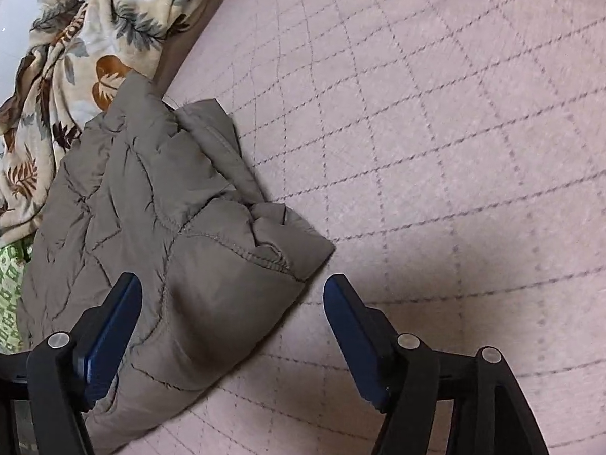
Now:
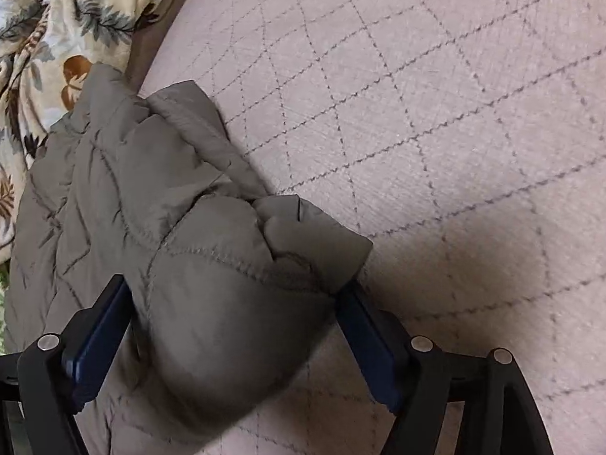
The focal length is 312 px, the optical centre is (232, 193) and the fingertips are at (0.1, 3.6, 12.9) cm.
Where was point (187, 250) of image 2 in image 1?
[199, 234]
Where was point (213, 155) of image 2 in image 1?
[225, 167]
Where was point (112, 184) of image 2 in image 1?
[147, 182]
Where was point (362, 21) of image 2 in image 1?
[354, 68]
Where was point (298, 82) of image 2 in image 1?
[299, 113]
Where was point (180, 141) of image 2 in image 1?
[201, 154]
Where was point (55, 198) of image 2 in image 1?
[87, 185]
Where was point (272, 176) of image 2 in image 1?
[271, 187]
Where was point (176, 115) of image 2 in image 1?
[199, 131]
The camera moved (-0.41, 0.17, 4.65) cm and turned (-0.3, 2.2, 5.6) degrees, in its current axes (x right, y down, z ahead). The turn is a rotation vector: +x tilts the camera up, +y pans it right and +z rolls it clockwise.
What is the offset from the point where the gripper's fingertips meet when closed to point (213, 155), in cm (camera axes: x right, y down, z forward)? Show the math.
In image 1: (225, 167)
Lens distortion: small
Without the rotation = (225, 167) rotated by (0.3, -2.2, -5.6) degrees = (210, 167)
Parallax in y = 167 − 155 = 12 px
Pixels from centre = 167 − 193 = -26 px
Depth = (focal length × move down − pixels from centre × move ahead) ÷ parallax = (312 × 0.17 − (-26) × 4.65) ÷ 12 = (53.04 − (-120.9)) ÷ 12 = 173.94 ÷ 12 = 14.5 cm
Right of the camera = (x − centre x) × depth ÷ focal length = (213 − 232) × 14.5 ÷ 312 = -0.9 cm
Down from the camera = (y − centre y) × depth ÷ focal length = (155 − 193) × 14.5 ÷ 312 = -1.8 cm
From the fingertips = (right, down, depth) − fingertips = (-0.9, -1.8, 14.5) − (0.1, 3.6, 12.9) = (-1.0, -5.4, 1.6) cm
Between the fingers? no
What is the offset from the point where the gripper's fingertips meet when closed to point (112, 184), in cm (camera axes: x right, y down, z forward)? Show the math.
In image 1: (147, 182)
Lens distortion: too large to triangulate
Depth ≈ 13.9 cm
Right of the camera ≈ -5.6 cm
Down from the camera ≈ -0.4 cm
From the fingertips = (right, down, depth) − fingertips = (-5.6, -0.4, 13.9) − (0.1, 3.6, 12.9) = (-5.7, -4.0, 1.0) cm
Between the fingers? no
